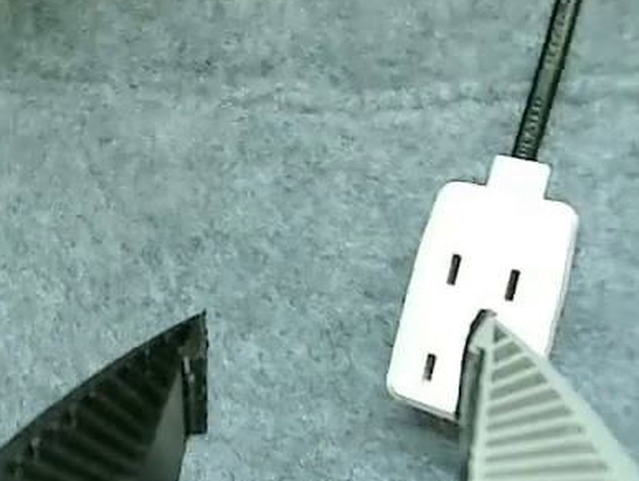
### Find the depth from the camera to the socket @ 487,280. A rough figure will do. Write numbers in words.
one hundred fifty-nine millimetres

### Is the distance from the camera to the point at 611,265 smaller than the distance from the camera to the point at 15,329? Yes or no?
yes

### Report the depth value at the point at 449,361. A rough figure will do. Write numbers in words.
one hundred sixty-three millimetres

